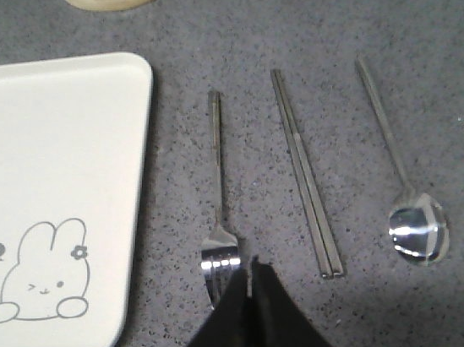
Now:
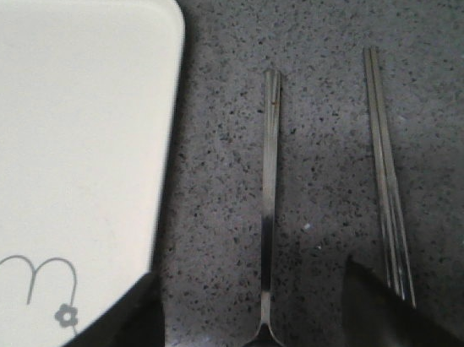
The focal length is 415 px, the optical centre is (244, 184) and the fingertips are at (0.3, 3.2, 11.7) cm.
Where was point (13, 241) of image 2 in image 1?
[39, 214]
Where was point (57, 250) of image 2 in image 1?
[71, 214]
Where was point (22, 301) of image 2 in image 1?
[46, 249]
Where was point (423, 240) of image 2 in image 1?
[322, 168]
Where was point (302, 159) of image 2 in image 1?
[237, 136]
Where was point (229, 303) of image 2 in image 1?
[195, 227]
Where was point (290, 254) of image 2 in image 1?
[235, 191]
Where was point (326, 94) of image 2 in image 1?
[250, 98]
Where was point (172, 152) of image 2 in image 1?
[149, 145]
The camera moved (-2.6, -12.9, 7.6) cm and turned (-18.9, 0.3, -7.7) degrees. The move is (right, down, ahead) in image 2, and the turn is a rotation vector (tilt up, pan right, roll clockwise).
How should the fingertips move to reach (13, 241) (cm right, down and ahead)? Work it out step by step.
In image 1: (39, 214)
Lens distortion: small
Without the rotation = (39, 214) rotated by (18.9, -0.3, 7.7) degrees = (35, 45)
Disparity in y = 45 - 241 = -196 px
Pixels from centre = 45 - 184 = -139 px
Depth = (focal length * move down - pixels from centre * move ahead) / disparity = (415 * (-12.9) - (-139) * 7.6) / (-196) = (-5353.5 - (-1056.4)) / (-196) = -4297.1 / (-196) = 21.9 cm
Right of the camera ~ -12.0 cm
Down from the camera ~ 3.0 cm
Offset = (right, down, depth) - fingertips = (-12.0, 3.0, 21.9) - (0.3, 3.2, 11.7) = (-12.3, -0.2, 10.2) cm
Would closing now pinch that exact spot? no
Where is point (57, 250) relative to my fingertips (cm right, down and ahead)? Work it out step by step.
In image 1: (71, 214)
Lens distortion: small
Without the rotation = (71, 214) rotated by (18.9, -0.3, 7.7) degrees = (68, 50)
Disparity in y = 50 - 250 = -200 px
Pixels from centre = 50 - 184 = -134 px
Depth = (focal length * move down - pixels from centre * move ahead) / disparity = (415 * (-12.9) - (-134) * 7.6) / (-200) = (-5353.5 - (-1018.4)) / (-200) = -4335.1 / (-200) = 21.7 cm
Right of the camera = (x - centre x) * depth / focal length = (57 - 244) * 21.7 / 415 = -9.8 cm
Down from the camera = (y - centre y) * depth / focal length = (250 - 184) * 21.7 / 415 = 3.5 cm
Offset = (right, down, depth) - fingertips = (-9.8, 3.5, 21.7) - (0.3, 3.2, 11.7) = (-10.1, 0.3, 10.0) cm
Would closing now pinch that exact spot? no
